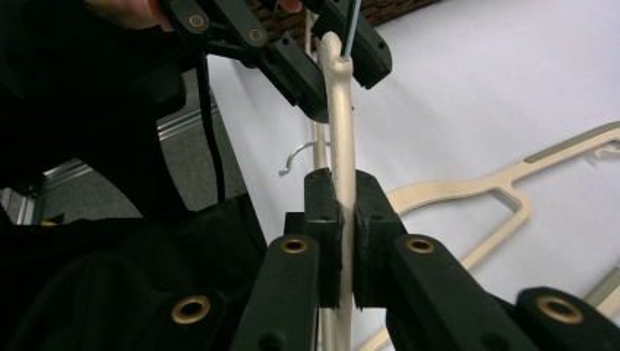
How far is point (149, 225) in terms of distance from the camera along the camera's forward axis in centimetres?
35.5

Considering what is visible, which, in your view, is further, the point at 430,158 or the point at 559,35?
the point at 559,35

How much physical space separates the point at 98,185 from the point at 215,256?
125.4 cm

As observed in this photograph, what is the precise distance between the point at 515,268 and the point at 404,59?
0.710ft

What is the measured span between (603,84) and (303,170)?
249mm

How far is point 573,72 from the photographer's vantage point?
266 mm

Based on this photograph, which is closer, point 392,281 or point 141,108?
point 392,281

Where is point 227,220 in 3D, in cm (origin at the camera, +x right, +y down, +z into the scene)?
(-9.6, 5.2, 37.1)

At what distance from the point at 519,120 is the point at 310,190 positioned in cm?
22.8

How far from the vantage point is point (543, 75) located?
27.0cm

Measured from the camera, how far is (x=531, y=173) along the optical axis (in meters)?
0.212

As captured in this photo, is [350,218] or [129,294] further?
[129,294]

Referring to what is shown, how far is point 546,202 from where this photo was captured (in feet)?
0.670

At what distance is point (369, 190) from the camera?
0.094 meters

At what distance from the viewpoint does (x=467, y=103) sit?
0.267 m

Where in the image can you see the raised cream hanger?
(339, 132)

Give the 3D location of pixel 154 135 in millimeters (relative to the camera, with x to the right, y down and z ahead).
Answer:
(-201, -52, 410)

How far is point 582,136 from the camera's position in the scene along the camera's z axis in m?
0.221
